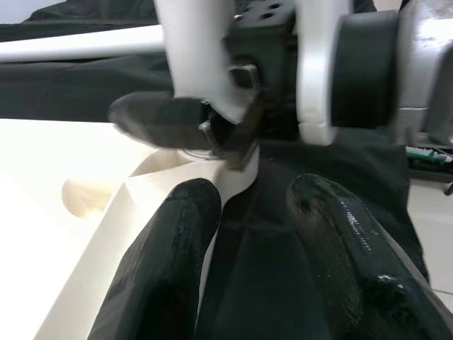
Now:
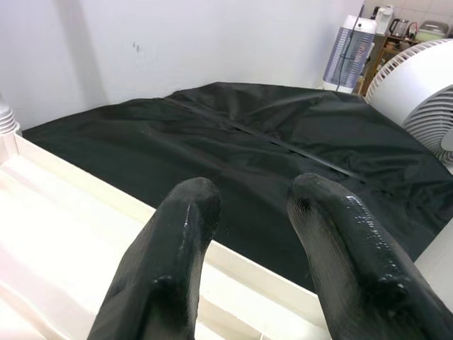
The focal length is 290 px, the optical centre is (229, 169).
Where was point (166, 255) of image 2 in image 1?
on the gripper
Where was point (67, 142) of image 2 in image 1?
out of view
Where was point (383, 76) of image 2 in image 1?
out of view
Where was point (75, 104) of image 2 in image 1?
out of view
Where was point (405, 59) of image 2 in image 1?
out of view
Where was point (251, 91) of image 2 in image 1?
out of view
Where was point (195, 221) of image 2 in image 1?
on the gripper
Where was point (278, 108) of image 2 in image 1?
out of view
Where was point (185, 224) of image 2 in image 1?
on the gripper
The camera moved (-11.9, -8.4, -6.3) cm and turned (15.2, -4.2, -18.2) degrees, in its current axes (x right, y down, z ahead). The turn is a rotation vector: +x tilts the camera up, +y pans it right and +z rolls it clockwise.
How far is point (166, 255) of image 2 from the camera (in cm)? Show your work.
In image 1: it moves with the camera, so can't triangulate
Depth by eye ≈ 6.0 cm
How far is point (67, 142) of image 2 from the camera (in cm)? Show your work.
In image 1: out of view, so can't triangulate
Depth by eye ≈ 45.4 cm
